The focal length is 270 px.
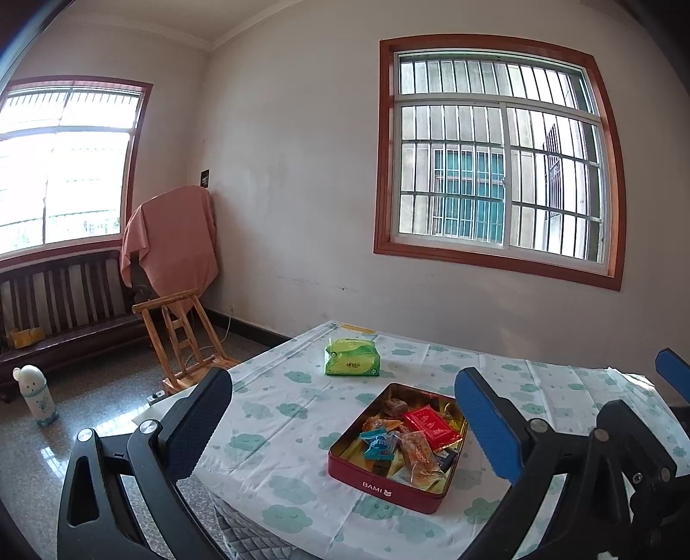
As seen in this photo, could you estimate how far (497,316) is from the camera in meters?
1.279

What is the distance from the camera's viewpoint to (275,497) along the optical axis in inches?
10.95

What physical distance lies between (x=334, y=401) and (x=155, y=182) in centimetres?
288.2

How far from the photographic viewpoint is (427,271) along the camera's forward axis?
4.729 ft

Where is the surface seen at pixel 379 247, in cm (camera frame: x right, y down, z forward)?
(21.2, -26.5, 154.8)

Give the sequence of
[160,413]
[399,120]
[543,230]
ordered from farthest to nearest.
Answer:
[399,120] > [543,230] > [160,413]

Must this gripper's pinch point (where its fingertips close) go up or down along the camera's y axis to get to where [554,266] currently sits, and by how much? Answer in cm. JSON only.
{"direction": "up", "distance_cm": 17.5}

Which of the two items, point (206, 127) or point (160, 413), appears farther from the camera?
point (206, 127)

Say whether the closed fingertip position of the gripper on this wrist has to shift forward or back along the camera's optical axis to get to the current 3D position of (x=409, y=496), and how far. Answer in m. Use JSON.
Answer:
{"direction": "forward", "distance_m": 0.130}

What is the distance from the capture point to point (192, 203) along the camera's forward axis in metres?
2.024

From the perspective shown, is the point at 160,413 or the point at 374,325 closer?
the point at 160,413

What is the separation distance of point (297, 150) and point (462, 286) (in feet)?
4.783

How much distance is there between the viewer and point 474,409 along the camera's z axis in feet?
0.287

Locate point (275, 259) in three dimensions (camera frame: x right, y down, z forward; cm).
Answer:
(-51.8, -25.2, 196.2)

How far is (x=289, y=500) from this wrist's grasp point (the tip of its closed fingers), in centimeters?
29.7

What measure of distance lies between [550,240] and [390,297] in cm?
109.7

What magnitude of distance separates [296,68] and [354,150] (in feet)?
3.504

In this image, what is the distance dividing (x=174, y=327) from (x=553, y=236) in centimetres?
214.1

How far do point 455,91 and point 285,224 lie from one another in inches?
61.64

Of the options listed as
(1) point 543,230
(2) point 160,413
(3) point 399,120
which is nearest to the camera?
(2) point 160,413

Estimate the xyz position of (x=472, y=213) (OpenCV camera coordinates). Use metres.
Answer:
(0.794, -0.490, 1.454)

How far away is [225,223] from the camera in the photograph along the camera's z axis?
2.189 m

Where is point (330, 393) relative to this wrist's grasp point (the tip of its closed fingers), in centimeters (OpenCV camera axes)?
(-2.7, 18.5, 41.9)

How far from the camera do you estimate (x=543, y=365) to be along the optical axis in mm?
644

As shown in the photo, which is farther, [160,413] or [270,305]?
[270,305]

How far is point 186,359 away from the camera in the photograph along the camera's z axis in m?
1.560

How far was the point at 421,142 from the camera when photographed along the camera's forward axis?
1.512 m
